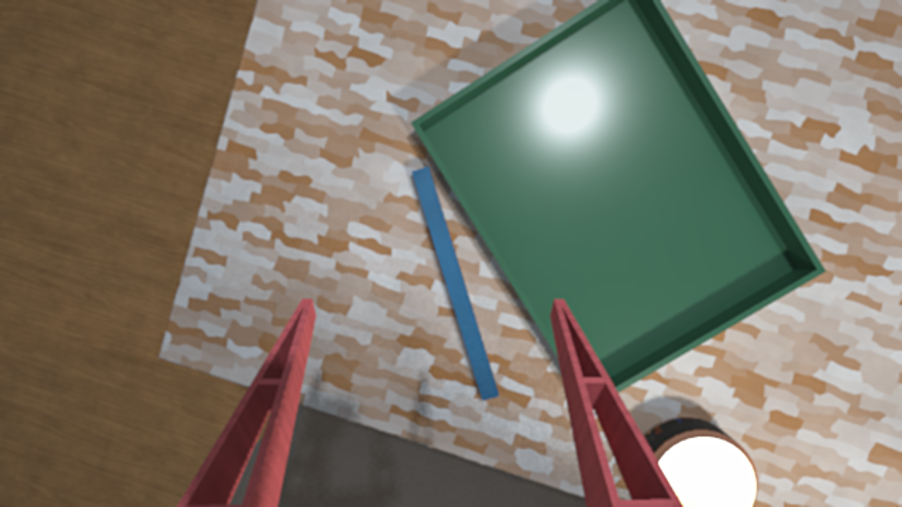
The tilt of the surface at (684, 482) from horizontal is 0°.
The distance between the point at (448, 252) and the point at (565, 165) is 119 mm.
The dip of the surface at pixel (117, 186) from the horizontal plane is 0°.
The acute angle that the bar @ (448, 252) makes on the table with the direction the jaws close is 72°.
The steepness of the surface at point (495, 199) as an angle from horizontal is 0°.
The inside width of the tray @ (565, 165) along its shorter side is 197 mm.
